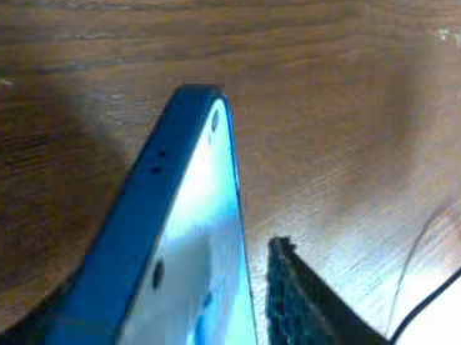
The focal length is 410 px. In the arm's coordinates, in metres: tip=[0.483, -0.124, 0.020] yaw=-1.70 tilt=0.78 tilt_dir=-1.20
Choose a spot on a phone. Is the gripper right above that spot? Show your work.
Phone: pixel (179, 233)
Spot straight below the gripper: (201, 264)
Error right in the picture ≈ -0.018 m
Error up in the picture ≈ 0.018 m
Picture right, in the arm's axes = (cos(yaw), sin(yaw)) = (cos(-1.70), sin(-1.70)) = (-0.129, -0.992)
Picture up, in the arm's axes = (-sin(yaw), cos(yaw)) = (0.992, -0.129)
Move = error right * picture right + error up * picture up = -0.018 * (-0.129, -0.992) + 0.018 * (0.992, -0.129) = (0.020, 0.016) m
Target = tip + move = (0.483, -0.124) + (0.020, 0.016) = (0.503, -0.108) m
Distance to move = sqrt(0.020^2 + 0.016^2) = 0.026 m
Lined up (within 0.02 m)? 0.026 >= 0.02, so no
